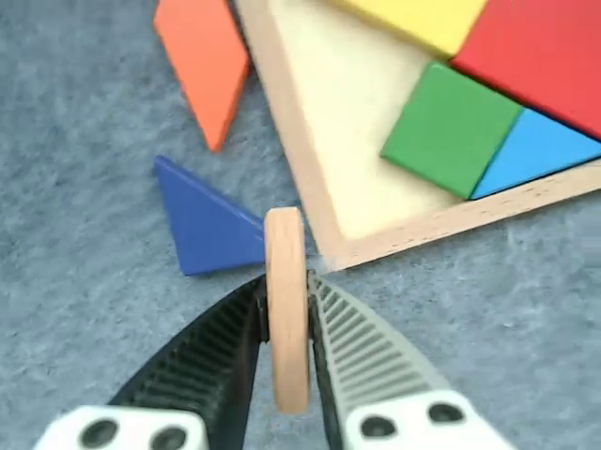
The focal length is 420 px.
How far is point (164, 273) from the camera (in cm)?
17.6
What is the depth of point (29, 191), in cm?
17.4
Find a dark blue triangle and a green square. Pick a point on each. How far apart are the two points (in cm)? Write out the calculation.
Dark blue triangle: at (218, 234), depth: about 16.2 cm
Green square: at (452, 127), depth: about 14.6 cm
Offset in the image plane: about 9.1 cm
Depth offset = 16.2 - 14.6 = 1.6 cm
Total distance = sqrt(offset in the image plane^2 + depth offset^2) = sqrt(9.1^2 + 1.6^2) = 9.2 cm
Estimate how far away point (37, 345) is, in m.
0.188
